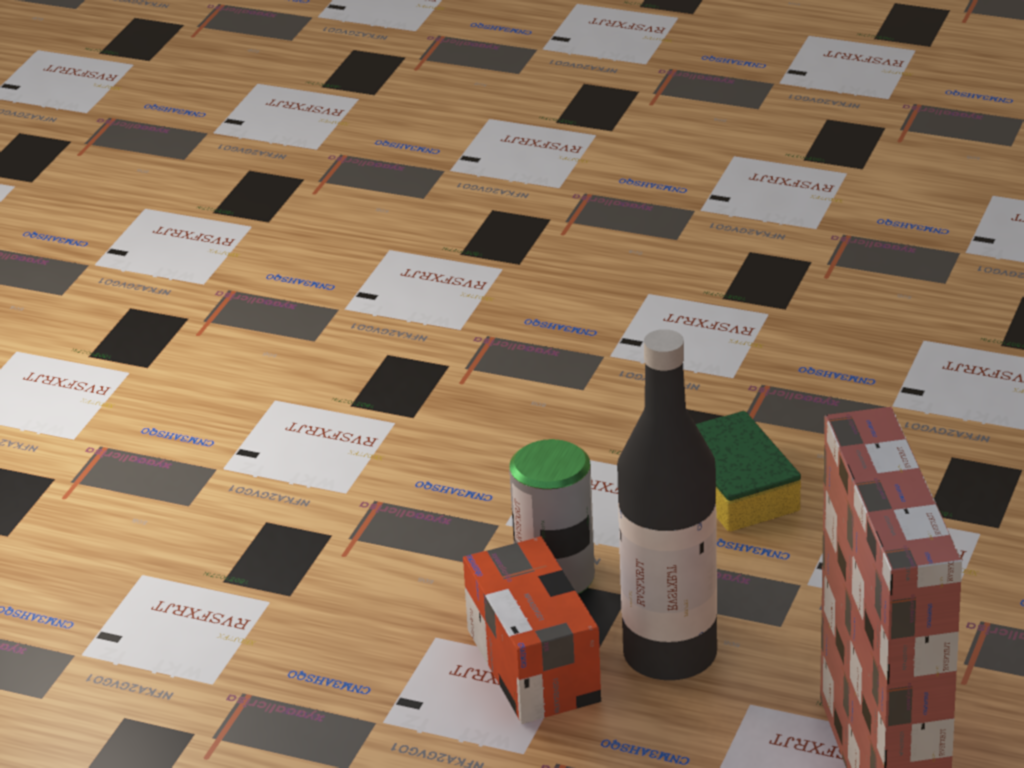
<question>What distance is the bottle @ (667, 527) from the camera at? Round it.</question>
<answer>Roughly 2.3 metres.</answer>
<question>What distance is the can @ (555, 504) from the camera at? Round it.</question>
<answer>Roughly 2.4 metres.</answer>
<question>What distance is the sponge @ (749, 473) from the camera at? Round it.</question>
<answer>Roughly 2.6 metres.</answer>
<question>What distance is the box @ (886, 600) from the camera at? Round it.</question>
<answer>Roughly 2.1 metres.</answer>
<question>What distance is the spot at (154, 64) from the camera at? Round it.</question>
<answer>Roughly 3.3 metres.</answer>
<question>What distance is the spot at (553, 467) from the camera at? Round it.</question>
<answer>Roughly 2.4 metres.</answer>
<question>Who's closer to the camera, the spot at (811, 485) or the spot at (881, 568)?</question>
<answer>The spot at (881, 568).</answer>
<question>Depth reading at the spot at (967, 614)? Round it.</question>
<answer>Roughly 2.4 metres.</answer>
